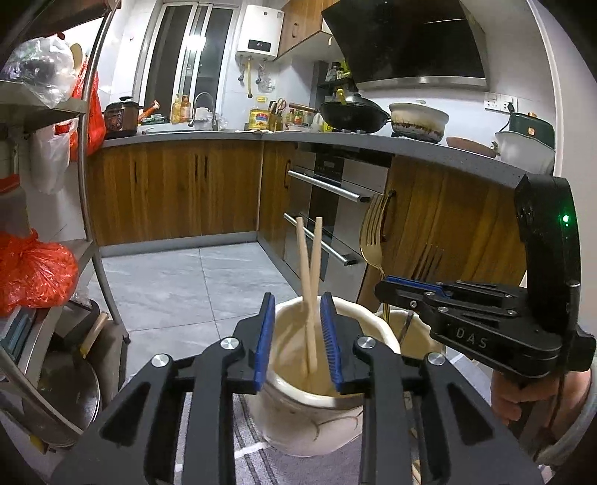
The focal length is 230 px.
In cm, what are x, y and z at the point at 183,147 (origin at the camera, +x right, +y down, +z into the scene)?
(-67.6, -58.7, 118.5)

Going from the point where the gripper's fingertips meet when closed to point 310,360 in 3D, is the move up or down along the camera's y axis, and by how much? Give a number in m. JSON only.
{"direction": "down", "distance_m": 0.040}

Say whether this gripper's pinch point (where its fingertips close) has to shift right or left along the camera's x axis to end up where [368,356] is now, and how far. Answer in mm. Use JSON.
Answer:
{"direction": "right", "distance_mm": 27}

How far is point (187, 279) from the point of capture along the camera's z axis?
3.881 feet

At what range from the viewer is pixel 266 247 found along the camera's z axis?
153.3cm

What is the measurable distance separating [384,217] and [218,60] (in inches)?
80.85

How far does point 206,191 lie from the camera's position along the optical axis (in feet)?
4.510

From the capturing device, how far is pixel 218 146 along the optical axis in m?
1.285

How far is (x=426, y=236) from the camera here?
0.487 meters

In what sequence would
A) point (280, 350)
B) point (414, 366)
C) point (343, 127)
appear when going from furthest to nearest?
point (343, 127), point (280, 350), point (414, 366)

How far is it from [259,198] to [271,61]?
1.305 m

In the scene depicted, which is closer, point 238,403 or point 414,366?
point 414,366

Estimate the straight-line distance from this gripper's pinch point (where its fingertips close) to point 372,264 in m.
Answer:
0.102

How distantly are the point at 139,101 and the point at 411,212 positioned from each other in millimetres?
2161

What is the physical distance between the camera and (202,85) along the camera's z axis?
5.081 ft

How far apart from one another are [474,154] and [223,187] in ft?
4.528

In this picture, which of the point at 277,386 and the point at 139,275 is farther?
the point at 139,275

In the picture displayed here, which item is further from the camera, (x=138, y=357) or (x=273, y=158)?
(x=273, y=158)

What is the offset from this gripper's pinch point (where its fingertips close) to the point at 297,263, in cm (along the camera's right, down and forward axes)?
(0.8, 5.6, 100.9)

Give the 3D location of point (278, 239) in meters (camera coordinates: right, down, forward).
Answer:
(-0.101, -0.033, 1.329)

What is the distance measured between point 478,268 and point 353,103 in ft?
2.848

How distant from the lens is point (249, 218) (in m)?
1.600

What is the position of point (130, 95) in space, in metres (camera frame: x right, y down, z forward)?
(-1.251, -1.136, 1.119)

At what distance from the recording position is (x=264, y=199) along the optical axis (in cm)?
148.4

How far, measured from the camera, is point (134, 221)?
1213mm

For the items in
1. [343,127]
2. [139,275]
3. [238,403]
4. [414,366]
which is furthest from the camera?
[139,275]

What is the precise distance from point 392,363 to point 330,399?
3.7cm
